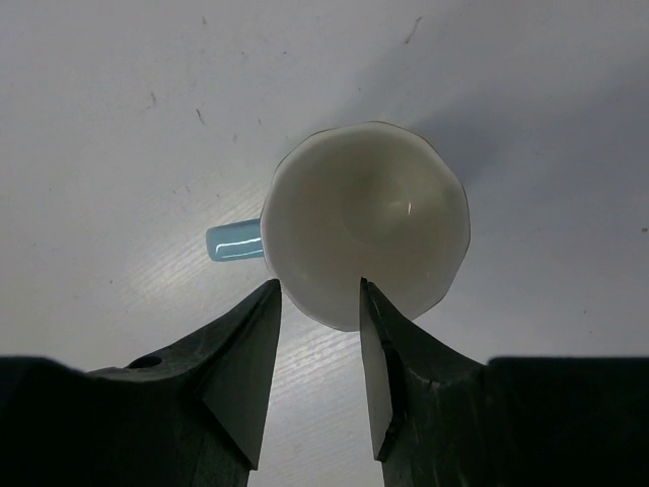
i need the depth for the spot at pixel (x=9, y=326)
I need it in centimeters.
32.5
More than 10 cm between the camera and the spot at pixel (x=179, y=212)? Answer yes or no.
yes
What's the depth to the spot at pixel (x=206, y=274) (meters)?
0.291
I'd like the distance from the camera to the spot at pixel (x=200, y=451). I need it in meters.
0.067
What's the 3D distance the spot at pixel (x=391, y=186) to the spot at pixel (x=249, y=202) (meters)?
0.112
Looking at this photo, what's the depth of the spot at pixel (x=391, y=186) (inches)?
8.2
